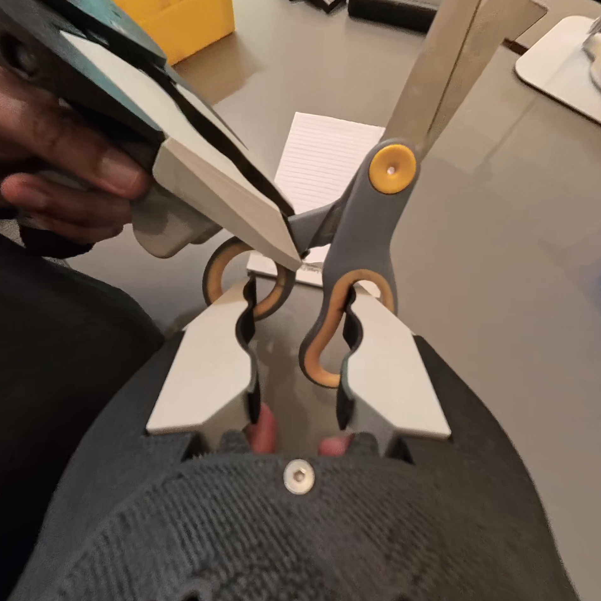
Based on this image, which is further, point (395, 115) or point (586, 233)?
point (586, 233)

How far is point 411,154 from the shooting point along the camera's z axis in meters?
0.092

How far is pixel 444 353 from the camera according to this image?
0.727ft

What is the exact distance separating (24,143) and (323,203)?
0.701ft

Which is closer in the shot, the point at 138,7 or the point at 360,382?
the point at 360,382

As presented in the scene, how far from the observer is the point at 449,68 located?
82 mm

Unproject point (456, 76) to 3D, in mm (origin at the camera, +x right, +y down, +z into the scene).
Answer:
(51, -73, 83)

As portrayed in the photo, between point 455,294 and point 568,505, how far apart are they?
0.570 ft

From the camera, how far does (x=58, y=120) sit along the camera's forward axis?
0.297ft

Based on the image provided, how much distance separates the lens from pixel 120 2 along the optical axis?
25.3 cm

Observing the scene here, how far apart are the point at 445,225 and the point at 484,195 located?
60 millimetres

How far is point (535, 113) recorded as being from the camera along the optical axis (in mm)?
306

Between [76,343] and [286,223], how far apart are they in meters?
0.133

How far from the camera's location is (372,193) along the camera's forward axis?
3.93 inches

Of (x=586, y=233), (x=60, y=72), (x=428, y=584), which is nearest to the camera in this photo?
(x=428, y=584)

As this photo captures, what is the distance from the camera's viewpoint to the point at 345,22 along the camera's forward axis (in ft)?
1.166

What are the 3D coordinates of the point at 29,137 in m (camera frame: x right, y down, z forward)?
(-0.098, -0.059, 0.092)

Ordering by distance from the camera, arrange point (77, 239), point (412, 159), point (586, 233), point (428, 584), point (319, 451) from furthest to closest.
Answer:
point (586, 233) → point (319, 451) → point (77, 239) → point (412, 159) → point (428, 584)

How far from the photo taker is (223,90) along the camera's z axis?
316 mm

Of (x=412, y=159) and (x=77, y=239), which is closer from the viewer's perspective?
(x=412, y=159)

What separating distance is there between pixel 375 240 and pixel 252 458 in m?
0.089

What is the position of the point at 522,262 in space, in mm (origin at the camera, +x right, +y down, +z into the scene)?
(216, -37, 248)
